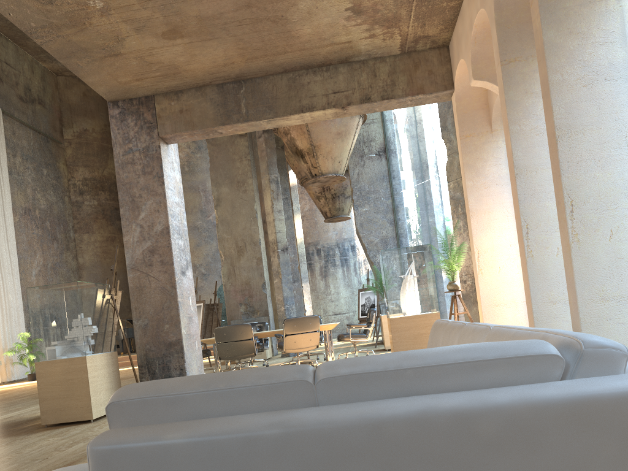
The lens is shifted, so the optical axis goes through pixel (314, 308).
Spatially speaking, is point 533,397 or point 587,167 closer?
point 533,397

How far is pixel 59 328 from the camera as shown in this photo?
4252cm

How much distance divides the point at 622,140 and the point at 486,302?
10.1 ft

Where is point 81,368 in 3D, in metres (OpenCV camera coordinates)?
(-2.52, 0.66, 5.85)

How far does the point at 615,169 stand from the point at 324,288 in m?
16.6

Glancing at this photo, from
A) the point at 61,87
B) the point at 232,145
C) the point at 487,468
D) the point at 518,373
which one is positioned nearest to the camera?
the point at 487,468

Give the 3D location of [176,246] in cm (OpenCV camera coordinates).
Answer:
(-175, -80, 690)

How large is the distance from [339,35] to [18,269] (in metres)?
15.0

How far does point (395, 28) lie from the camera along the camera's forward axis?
19.2 ft

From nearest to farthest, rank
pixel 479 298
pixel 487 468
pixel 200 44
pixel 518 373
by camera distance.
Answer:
pixel 487 468, pixel 518 373, pixel 200 44, pixel 479 298

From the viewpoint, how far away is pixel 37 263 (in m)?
18.4

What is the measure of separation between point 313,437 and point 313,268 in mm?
18985

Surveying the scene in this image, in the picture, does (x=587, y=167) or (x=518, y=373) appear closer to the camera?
(x=518, y=373)

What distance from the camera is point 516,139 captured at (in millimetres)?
4502

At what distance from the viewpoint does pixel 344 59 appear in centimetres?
643

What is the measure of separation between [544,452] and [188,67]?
6.20m

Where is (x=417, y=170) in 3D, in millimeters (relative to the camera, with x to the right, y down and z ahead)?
(8936, -11880, 46330)

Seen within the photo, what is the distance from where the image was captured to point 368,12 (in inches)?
216

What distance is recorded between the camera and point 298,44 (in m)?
5.95

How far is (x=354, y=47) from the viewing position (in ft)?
20.2

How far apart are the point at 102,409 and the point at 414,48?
18.1ft

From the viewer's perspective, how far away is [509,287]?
6376 mm

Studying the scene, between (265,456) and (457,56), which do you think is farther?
(457,56)
